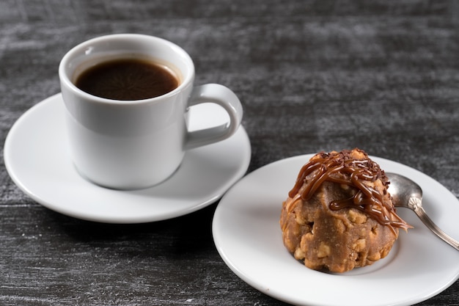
Q1. What's the camera depth reading for the caramel drizzle on cake at (351, 178) (centimeters)? Format: JSON
A1. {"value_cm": 43.5}

Q2. Quick one: depth of the white ceramic mug (centimeters)? Format: JSON
A2. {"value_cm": 46.1}

Q3. What distance is the white saucer at (116, 206) from the camera at (centimeters)? Format: JSON
A3. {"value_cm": 46.8}

Q4. Along the viewing direction, how far away is the cup handle at (221, 100) (centimeters)? Format: JSON
A4. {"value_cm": 48.2}

Q5. How far is the caramel drizzle on cake at (351, 178) to the white saucer at (116, 206) (centimeters)? Format: JSON
A5. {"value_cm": 12.1}

